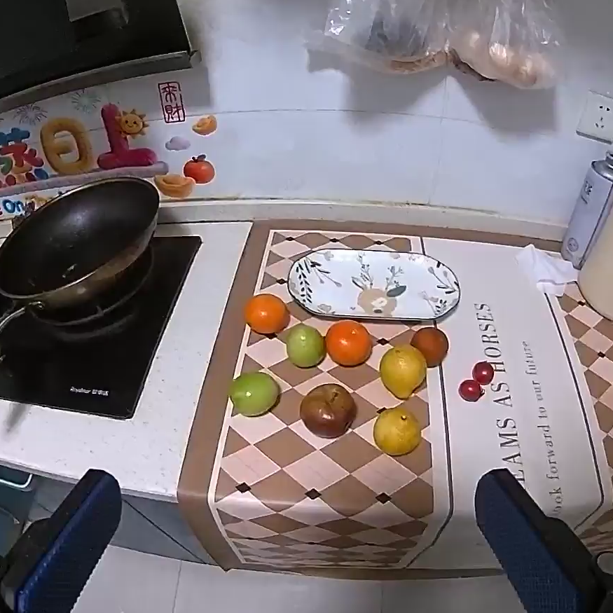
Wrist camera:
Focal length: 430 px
If you set the green fruit at <253, 393> next to the oval plate at <331, 282> on a table, which would be smaller? Answer: The green fruit.
Where the green fruit at <253, 393> is the reference, is the orange at <347, 339> right or left of it in the photo? Answer: Right.
Which horizontal direction does the oval plate at <331, 282> take toward the black frying pan at <74, 247> in this image, right or left? Answer: Left.
Is the width of the orange at <347, 339> small enough for fingers that open to 100 mm? Write 1 for yes and 0 for no. Answer: 1
To be placed on the oval plate at <331, 282>, does the green fruit at <253, 393> have to go down or up in the frame? Answer: Up.
